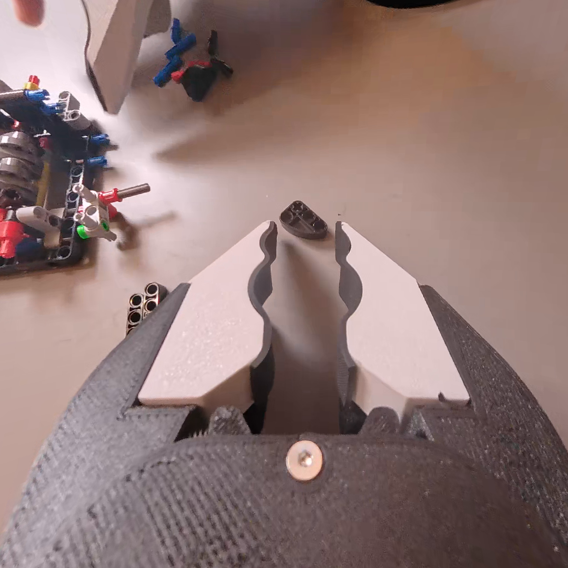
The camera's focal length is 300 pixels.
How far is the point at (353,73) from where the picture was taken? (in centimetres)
17.5 centimetres

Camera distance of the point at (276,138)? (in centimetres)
17.2 centimetres

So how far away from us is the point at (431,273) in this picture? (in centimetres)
14.5 centimetres

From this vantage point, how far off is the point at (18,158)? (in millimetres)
157 millimetres

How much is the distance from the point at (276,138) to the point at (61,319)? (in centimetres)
14.8 centimetres

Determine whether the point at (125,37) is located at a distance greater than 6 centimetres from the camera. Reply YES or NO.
YES

